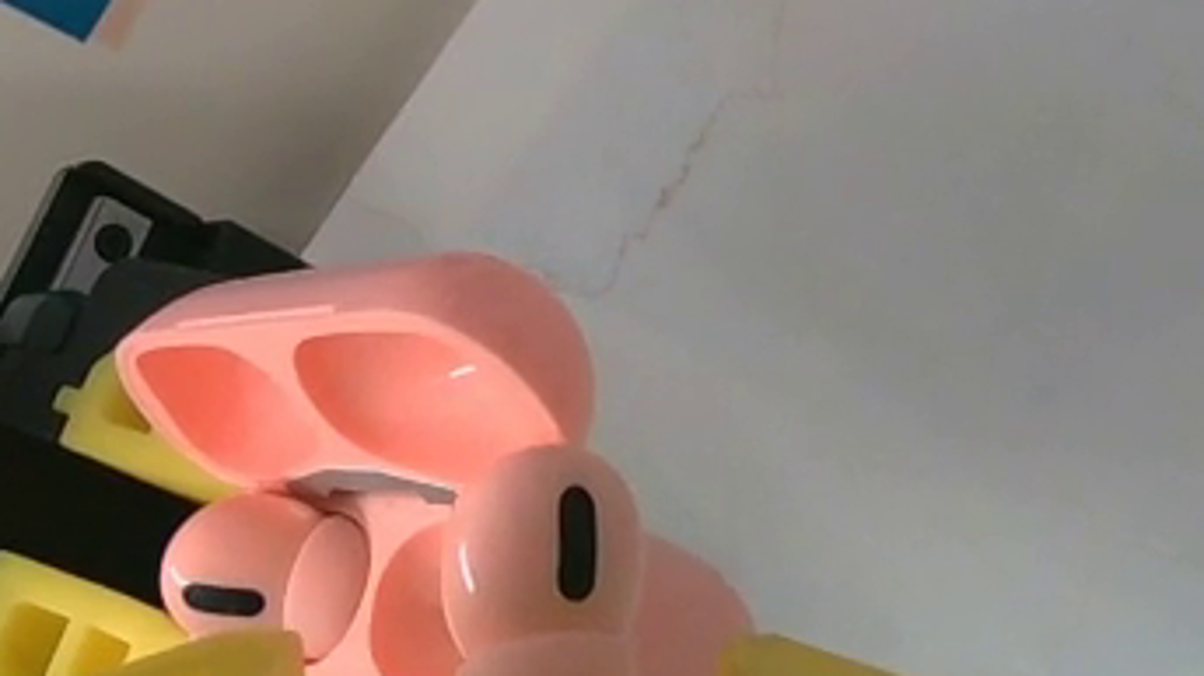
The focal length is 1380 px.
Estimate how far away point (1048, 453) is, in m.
0.34
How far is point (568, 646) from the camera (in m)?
0.10
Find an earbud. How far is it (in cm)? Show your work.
Location: (547, 537)
Endpoints: (442, 604), (635, 604)
Apparent size = 635 − 442 = 193 px
Real size ≈ 1.4 cm
Distance from the camera = focal length × real size ÷ apparent size = 1380 × 1.4 ÷ 193 = 10.0 cm
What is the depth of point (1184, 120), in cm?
34.9
